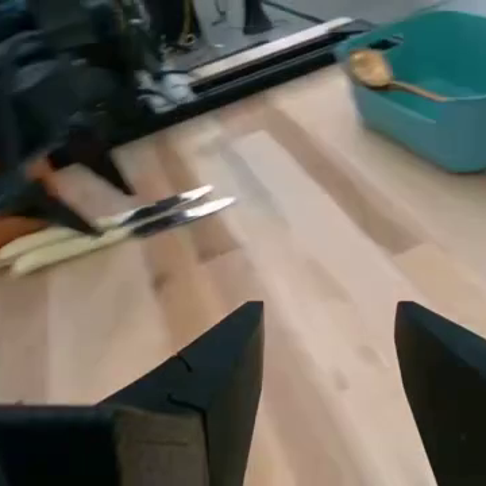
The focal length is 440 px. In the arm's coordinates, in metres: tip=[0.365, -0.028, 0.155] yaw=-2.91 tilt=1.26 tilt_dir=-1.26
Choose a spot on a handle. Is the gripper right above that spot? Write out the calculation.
Handle: at (76, 247)
Spot straight below the gripper: below the picture
Gap right in the picture ≈ -0.254 m
Gap up in the picture ≈ 0.247 m
Picture right, in the arm's axes = (cos(yaw), sin(yaw)) = (cos(-2.91), sin(-2.91)) = (-0.973, -0.230)
Picture up, in the arm's axes = (-sin(yaw), cos(yaw)) = (0.230, -0.973)
Move = gap right * picture right + gap up * picture up = -0.254 * (-0.973, -0.230) + 0.247 * (0.230, -0.973) = (0.304, -0.182) m
Goal = tip + move = (0.365, -0.028) + (0.304, -0.182) = (0.669, -0.210) m
Length of the move = sqrt(0.304^2 + (-0.182)^2) = 0.354 m
Lined up (within 0.02 m)? 0.354 >= 0.02, so no
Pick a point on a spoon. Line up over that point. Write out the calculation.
Spoon: at (370, 69)
Spot straight below the gripper: below the picture
Gap right in the picture ≈ 0.052 m
Gap up in the picture ≈ 0.397 m
Picture right, in the arm's axes = (cos(yaw), sin(yaw)) = (cos(-2.91), sin(-2.91)) = (-0.973, -0.230)
Picture up, in the arm's axes = (-sin(yaw), cos(yaw)) = (0.230, -0.973)
Move = gap right * picture right + gap up * picture up = 0.052 * (-0.973, -0.230) + 0.397 * (0.230, -0.973) = (0.041, -0.398) m
Goal = tip + move = (0.365, -0.028) + (0.041, -0.398) = (0.406, -0.426) m
Length of the move = sqrt(0.041^2 + (-0.398)^2) = 0.400 m
Lined up before the move (within 0.02 m)? 0.400 >= 0.02, so no
